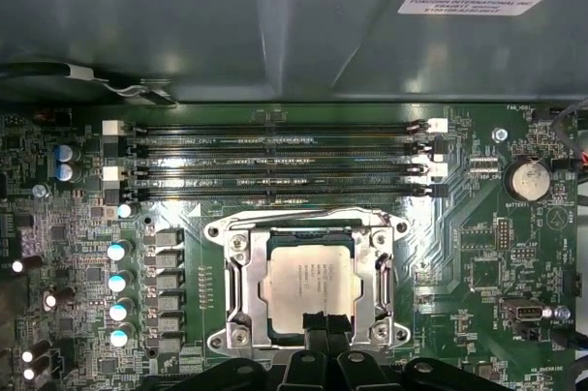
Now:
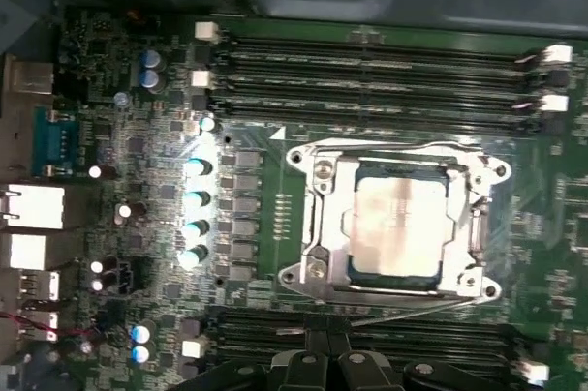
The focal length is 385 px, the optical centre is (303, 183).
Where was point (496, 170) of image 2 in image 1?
[397, 228]
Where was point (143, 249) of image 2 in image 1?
[75, 330]
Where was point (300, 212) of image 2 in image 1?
[222, 282]
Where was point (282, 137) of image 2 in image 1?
[198, 214]
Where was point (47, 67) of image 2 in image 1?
out of view
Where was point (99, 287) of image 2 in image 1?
[31, 376]
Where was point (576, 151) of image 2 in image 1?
[467, 203]
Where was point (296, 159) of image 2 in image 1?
[213, 233]
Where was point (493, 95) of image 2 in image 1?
[388, 160]
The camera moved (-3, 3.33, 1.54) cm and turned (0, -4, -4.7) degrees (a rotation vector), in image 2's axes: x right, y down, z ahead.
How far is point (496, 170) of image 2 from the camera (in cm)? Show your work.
Match in image 1: (397, 228)
Lens distortion: small
Corrected for the turn = (397, 228) rotated by (0, 4, 4.7) degrees = (422, 238)
Parallax in x = 422 - 496 = -74 px
Pixels from centre = 422 - 303 = 119 px
Depth = (focal length * move right - pixels from centre * move ahead) / parallax = (385 * (-3) - 119 * 1.54) / (-74) = (-1155 - 183.26) / (-74) = -1338.26 / (-74) = 18.1 cm
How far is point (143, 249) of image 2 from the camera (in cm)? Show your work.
Match in image 1: (75, 330)
Lens distortion: small
Corrected for the turn = (75, 330) rotated by (0, 4, 4.7) degrees = (99, 307)
Parallax in y = 307 - 249 = 58 px
Pixels from centre = 307 - 183 = 124 px
Depth = (focal length * move down - pixels from centre * move ahead) / parallax = (385 * 3.33 - 124 * 1.54) / 58 = (1282.05 - 190.96) / 58 = 1091.09 / 58 = 18.8 cm
